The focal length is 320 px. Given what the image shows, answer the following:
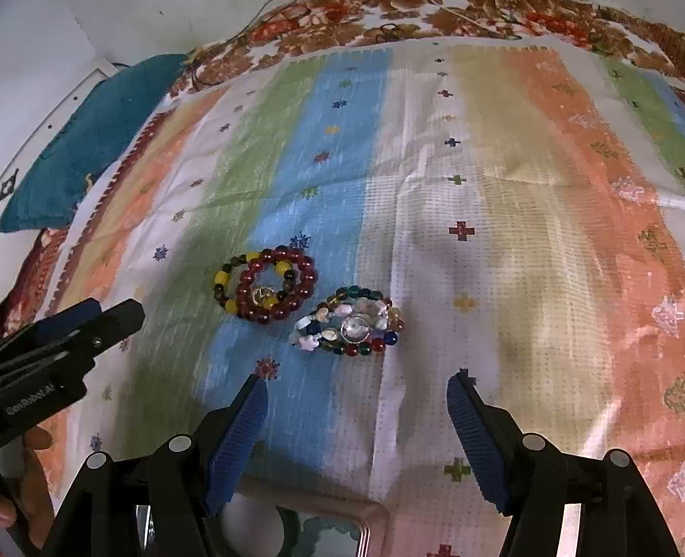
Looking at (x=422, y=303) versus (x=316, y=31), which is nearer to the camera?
(x=422, y=303)

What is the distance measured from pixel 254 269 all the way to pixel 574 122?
40.1cm

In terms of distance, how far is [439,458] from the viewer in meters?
0.162

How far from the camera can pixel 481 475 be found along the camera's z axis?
72mm

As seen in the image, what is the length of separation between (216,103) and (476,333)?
61.2cm

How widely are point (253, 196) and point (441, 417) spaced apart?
0.289 meters

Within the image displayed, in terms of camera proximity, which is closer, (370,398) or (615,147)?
(370,398)

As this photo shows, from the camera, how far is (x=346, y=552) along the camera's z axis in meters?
0.142

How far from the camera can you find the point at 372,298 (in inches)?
8.90

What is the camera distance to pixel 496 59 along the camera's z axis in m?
0.377

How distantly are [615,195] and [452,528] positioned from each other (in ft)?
1.009

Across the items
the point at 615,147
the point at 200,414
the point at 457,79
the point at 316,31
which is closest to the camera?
the point at 200,414

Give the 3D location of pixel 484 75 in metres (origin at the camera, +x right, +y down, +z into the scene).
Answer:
(0.194, -0.295, 0.353)

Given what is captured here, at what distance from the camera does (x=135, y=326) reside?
14.5 cm

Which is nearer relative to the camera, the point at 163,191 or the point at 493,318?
the point at 493,318

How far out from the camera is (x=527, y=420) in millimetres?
155

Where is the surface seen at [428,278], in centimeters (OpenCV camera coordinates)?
(6.2, 0.0, 22.5)

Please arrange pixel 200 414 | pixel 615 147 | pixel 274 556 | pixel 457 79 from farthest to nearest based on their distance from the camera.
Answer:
pixel 457 79 > pixel 615 147 > pixel 200 414 > pixel 274 556

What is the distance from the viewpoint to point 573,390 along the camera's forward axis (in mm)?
154

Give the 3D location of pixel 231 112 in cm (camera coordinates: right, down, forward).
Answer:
(-19.5, -28.9, 47.3)

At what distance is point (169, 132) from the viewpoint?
54.2 centimetres

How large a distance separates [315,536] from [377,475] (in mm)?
60

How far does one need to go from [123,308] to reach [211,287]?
0.147m
